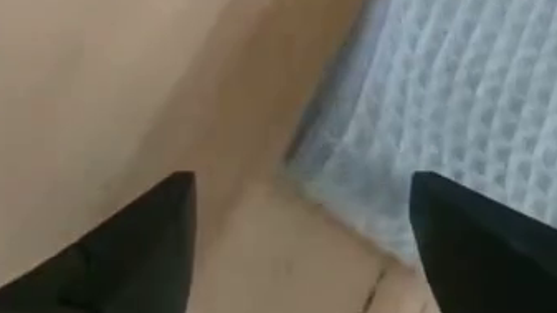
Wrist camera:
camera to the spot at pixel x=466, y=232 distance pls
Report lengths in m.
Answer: 0.087m.
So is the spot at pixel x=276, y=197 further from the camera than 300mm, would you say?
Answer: No.
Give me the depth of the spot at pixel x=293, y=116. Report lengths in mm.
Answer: 130mm.
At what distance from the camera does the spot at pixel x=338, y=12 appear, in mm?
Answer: 139mm.
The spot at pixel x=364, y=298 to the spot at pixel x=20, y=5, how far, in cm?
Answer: 10.3cm.
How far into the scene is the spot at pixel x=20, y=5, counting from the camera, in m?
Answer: 0.119m.
